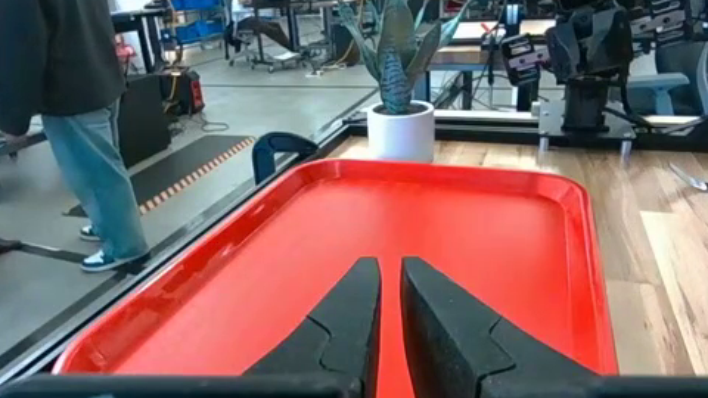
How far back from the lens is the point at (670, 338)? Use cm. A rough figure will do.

33 cm

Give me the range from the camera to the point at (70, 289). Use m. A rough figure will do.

2.10 m

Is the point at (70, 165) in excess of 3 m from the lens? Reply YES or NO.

NO

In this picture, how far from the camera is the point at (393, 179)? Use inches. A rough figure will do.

24 in

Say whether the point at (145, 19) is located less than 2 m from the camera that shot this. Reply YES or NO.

NO

